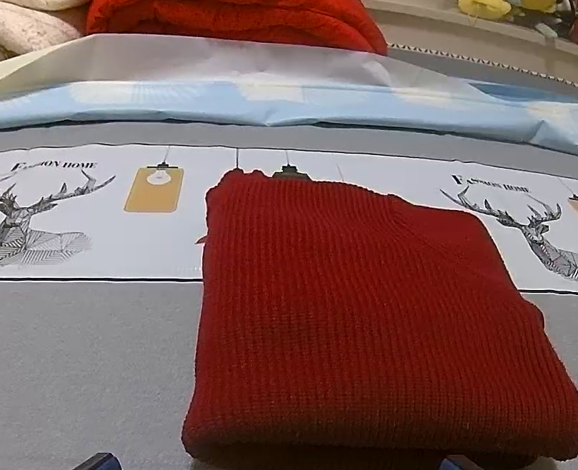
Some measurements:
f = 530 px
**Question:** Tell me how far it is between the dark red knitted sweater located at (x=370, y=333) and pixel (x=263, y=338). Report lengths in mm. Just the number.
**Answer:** 65

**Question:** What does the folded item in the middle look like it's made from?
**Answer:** It looks like it's made of ribbed knit yarn.

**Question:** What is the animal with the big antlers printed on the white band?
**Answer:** A deer

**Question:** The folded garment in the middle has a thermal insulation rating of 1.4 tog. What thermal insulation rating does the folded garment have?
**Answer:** Its thermal insulation rating is 1.4 tog.

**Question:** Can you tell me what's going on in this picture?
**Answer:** A folded dark red knit garment lies on a grey bed-like surface printed with deer, with a light blue and white fabric and a bright red plush item behind it.

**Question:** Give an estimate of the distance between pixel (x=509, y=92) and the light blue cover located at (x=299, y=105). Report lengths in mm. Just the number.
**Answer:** 592

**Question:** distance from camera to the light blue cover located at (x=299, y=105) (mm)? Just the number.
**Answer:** 905

